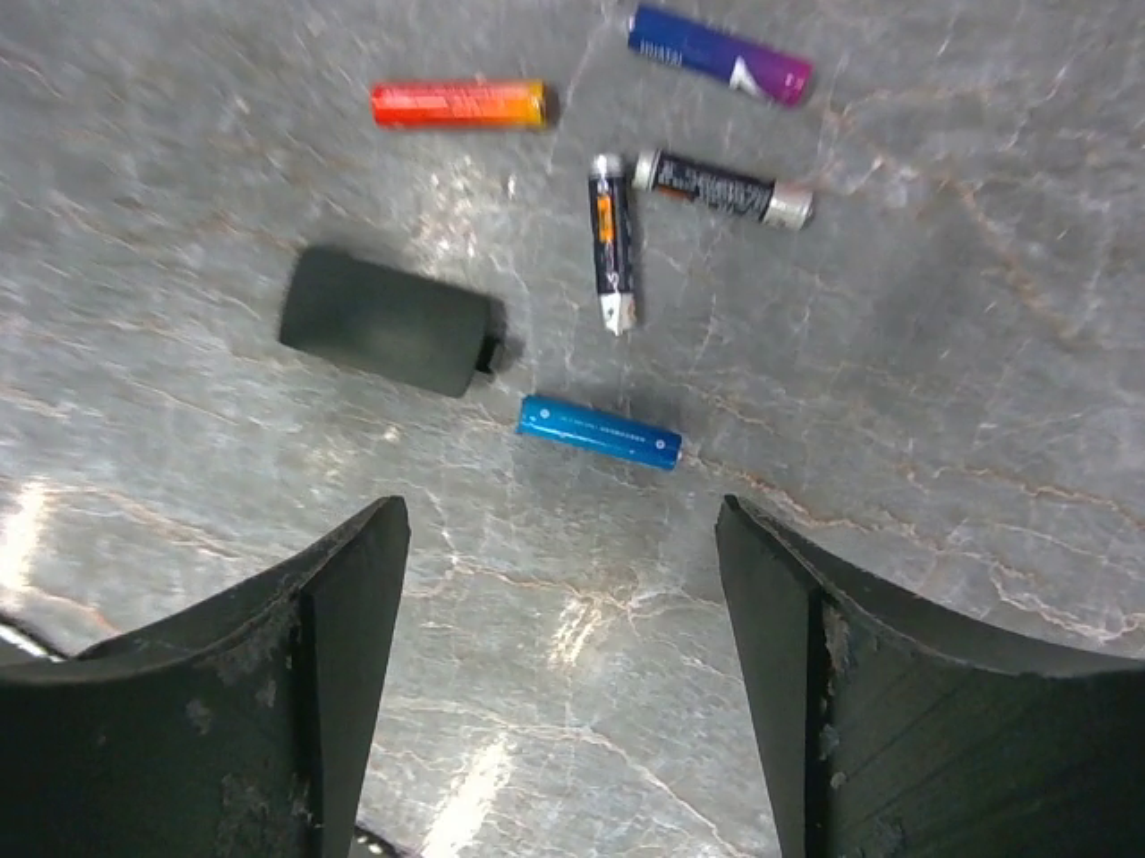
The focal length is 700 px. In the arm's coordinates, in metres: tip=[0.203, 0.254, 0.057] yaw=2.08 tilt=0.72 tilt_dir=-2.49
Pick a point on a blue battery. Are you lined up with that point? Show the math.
Blue battery: pixel (546, 419)
Going straight down, the gripper lands at: (579, 467)
Error right in the picture ≈ -0.007 m
Error up in the picture ≈ 0.016 m
Picture right, in the arm's axes = (cos(yaw), sin(yaw)) = (cos(2.08), sin(2.08)) = (-0.487, 0.873)
Picture up, in the arm's axes = (-sin(yaw), cos(yaw)) = (-0.873, -0.487)
Move = error right × picture right + error up × picture up = -0.007 × (-0.487, 0.873) + 0.016 × (-0.873, -0.487) = (-0.011, -0.014) m
New position = tip + move = (0.203, 0.254) + (-0.011, -0.014) = (0.192, 0.240) m
Distance to move = √((-0.011)² + (-0.014)²) = 0.018 m
Lined up (within 0.02 m)? 0.018 < 0.02, so yes
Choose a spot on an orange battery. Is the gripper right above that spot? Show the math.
Orange battery: pixel (426, 102)
Going straight down, the gripper lands at: (579, 467)
Error right in the picture ≈ -0.036 m
Error up in the picture ≈ 0.093 m
Picture right, in the arm's axes = (cos(yaw), sin(yaw)) = (cos(2.08), sin(2.08)) = (-0.487, 0.873)
Picture up, in the arm's axes = (-sin(yaw), cos(yaw)) = (-0.873, -0.487)
Move = error right × picture right + error up × picture up = -0.036 × (-0.487, 0.873) + 0.093 × (-0.873, -0.487) = (-0.064, -0.077) m
New position = tip + move = (0.203, 0.254) + (-0.064, -0.077) = (0.139, 0.177) m
Distance to move = √((-0.064)² + (-0.077)²) = 0.100 m
Lined up (within 0.02 m)? 0.100 ≥ 0.02, so no
